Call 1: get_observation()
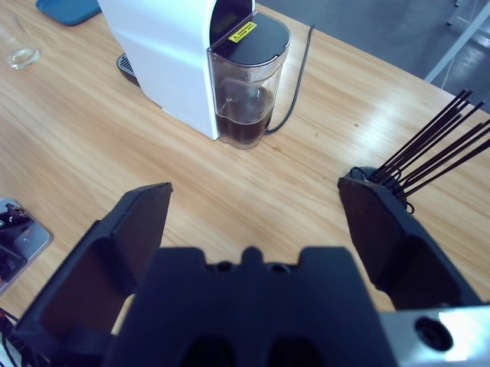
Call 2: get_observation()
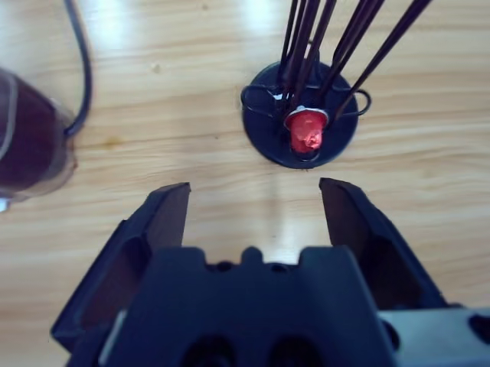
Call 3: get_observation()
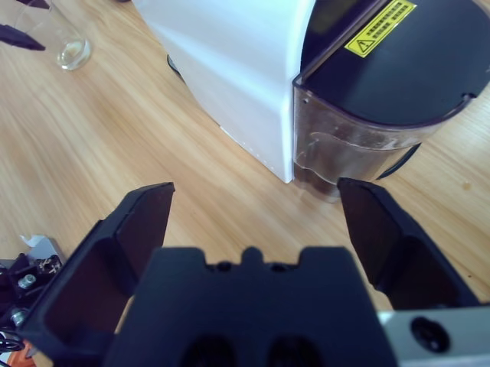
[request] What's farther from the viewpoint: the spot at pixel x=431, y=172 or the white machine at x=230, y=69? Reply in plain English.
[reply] In terms of distance to the camera, between the spot at pixel x=431, y=172 and the white machine at x=230, y=69 the larger belongs to the spot at pixel x=431, y=172.
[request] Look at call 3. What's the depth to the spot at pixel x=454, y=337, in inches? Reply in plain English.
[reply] The camera is separated from the spot at pixel x=454, y=337 by 1.7 inches.
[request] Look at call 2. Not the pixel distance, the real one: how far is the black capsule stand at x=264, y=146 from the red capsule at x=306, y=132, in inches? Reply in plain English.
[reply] The red capsule at x=306, y=132 lies at a distance from the black capsule stand at x=264, y=146 of about 1.9 inches.
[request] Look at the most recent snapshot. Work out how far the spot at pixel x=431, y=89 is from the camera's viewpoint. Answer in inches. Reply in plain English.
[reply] Relative to the camera, the spot at pixel x=431, y=89 sits at a depth of 4.1 inches.
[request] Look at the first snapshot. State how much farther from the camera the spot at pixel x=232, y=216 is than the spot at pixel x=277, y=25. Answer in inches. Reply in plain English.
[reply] The extra depth of the spot at pixel x=232, y=216 over the spot at pixel x=277, y=25 is 2.8 inches.
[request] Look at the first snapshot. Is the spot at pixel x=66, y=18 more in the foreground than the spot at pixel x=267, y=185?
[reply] No.
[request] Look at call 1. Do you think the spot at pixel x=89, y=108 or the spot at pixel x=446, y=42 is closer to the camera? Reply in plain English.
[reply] Of the spot at pixel x=89, y=108 and the spot at pixel x=446, y=42, the camera is closer to the spot at pixel x=89, y=108.
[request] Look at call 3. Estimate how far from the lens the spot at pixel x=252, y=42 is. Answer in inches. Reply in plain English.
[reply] The image puts the spot at pixel x=252, y=42 at a depth of 4.6 inches.
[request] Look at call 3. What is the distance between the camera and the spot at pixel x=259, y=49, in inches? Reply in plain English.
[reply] From the lens, the spot at pixel x=259, y=49 is about 4.6 inches away.
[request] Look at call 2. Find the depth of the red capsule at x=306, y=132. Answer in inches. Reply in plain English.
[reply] The z-distance from the camera to the red capsule at x=306, y=132 is 7.1 inches.
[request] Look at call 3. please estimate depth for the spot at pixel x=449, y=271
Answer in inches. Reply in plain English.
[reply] The estimated depth of the spot at pixel x=449, y=271 from the camera is 2.4 inches.
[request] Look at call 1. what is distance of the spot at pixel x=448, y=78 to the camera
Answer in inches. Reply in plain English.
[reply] The camera sees the spot at pixel x=448, y=78 at a depth of 66.0 inches.
